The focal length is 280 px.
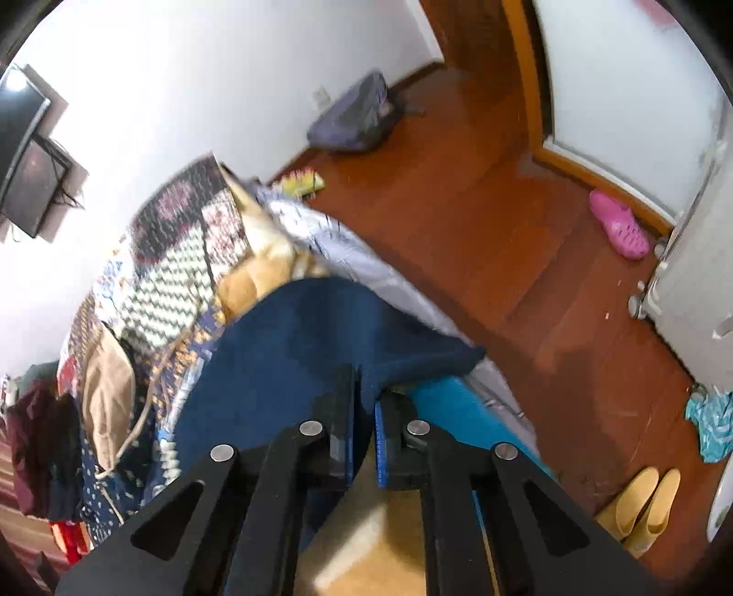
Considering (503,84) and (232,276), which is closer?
(232,276)

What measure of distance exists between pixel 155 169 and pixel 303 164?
75.2 centimetres

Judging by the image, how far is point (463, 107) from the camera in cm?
102.7

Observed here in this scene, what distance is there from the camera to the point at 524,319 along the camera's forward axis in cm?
59.3

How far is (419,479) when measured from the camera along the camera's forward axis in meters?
0.064

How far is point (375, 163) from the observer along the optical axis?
106.2cm

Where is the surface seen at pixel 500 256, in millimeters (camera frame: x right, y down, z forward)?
(384, -131, 683)

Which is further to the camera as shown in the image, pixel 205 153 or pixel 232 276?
pixel 205 153

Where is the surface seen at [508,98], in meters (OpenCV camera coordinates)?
(0.726, -0.989, 0.936)

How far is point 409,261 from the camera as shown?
2.620 feet

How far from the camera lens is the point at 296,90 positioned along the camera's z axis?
3.499ft

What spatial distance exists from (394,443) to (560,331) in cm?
66.4

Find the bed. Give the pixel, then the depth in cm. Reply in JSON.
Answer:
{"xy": [183, 257], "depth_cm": 42.9}

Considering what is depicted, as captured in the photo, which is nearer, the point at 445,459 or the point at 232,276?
the point at 445,459

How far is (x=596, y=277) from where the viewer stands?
53.4cm

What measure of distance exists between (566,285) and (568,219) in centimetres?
22.4

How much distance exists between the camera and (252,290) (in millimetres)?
229

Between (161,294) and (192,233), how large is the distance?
0.127m
